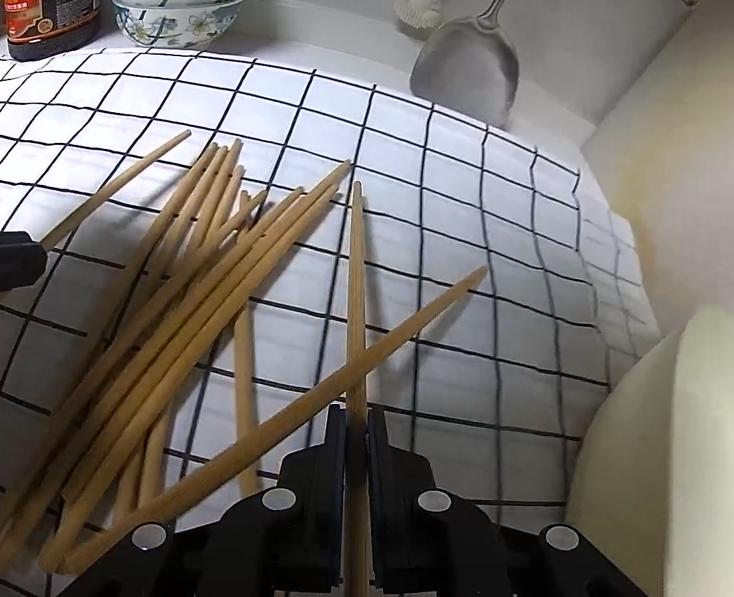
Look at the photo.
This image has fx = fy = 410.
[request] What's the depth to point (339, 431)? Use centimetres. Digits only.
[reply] 10.6
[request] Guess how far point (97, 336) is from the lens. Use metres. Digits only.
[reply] 0.154
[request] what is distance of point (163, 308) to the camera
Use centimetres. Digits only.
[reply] 16.9
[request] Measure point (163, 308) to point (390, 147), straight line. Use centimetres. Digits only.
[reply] 19.2
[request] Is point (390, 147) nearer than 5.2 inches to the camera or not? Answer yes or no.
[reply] no
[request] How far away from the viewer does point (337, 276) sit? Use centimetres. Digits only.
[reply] 21.2
